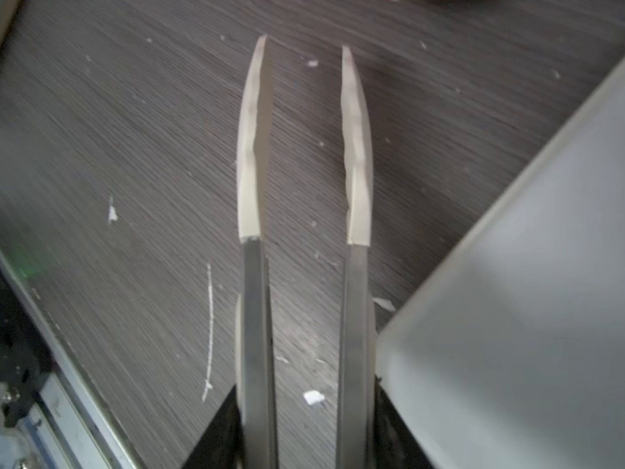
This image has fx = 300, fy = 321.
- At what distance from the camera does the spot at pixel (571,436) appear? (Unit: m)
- about 0.12m
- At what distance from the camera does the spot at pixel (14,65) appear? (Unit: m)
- about 0.28m
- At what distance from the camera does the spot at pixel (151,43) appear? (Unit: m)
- about 0.22m
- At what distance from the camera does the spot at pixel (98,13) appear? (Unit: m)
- about 0.25m
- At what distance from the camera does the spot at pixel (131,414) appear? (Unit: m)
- about 0.20m
